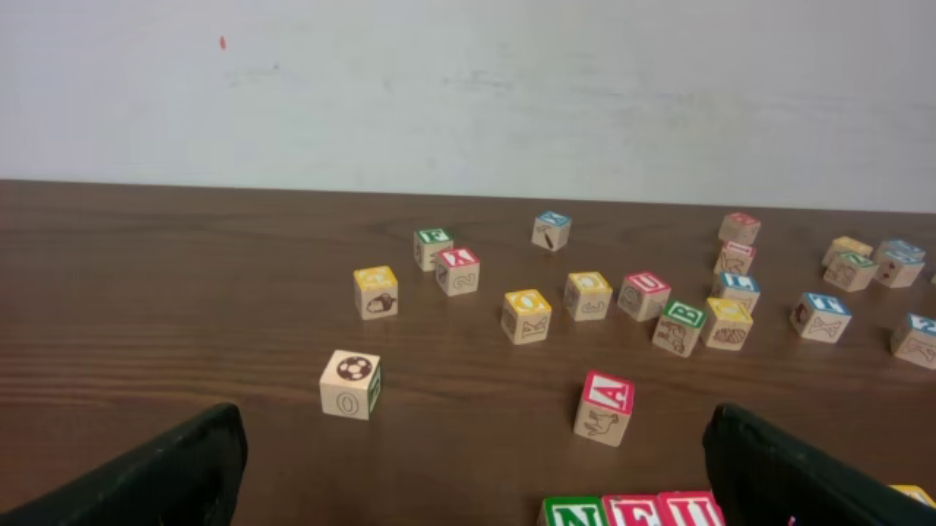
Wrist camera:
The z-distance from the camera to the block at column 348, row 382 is 11.3 in.
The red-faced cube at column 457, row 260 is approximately 1.5 in in width.
